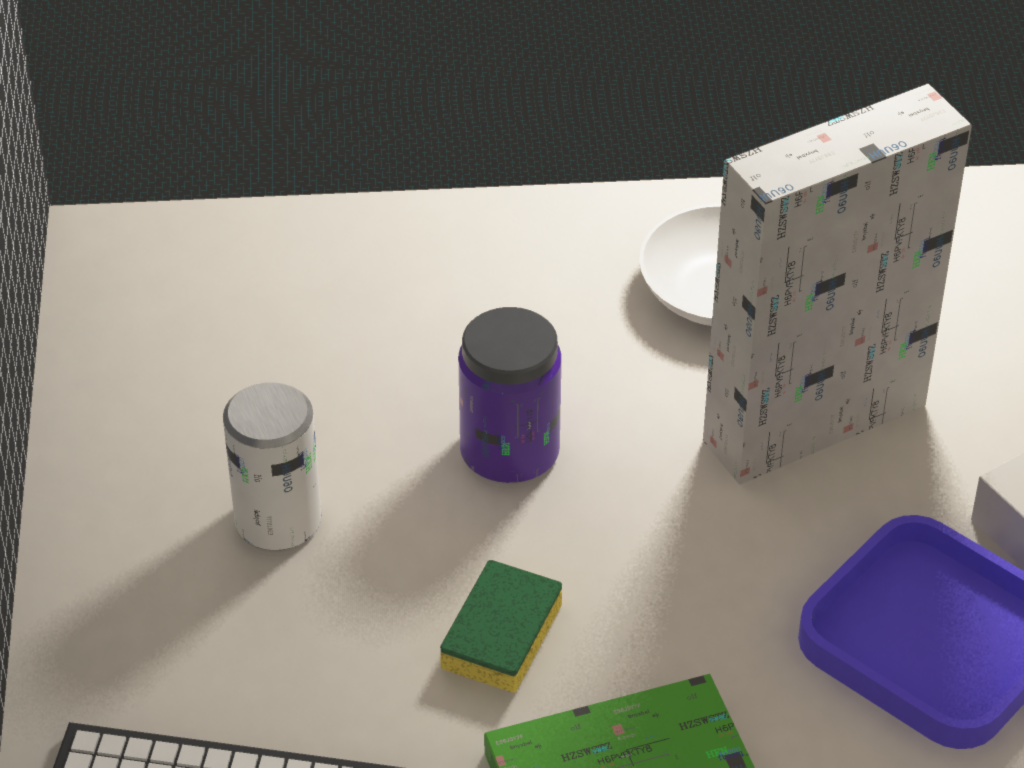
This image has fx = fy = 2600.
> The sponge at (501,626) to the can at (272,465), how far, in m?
0.20 metres
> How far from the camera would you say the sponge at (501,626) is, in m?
1.88 metres
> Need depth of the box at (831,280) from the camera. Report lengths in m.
1.90 metres
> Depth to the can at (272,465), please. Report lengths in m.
1.89 metres
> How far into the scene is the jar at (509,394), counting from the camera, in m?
1.93 metres
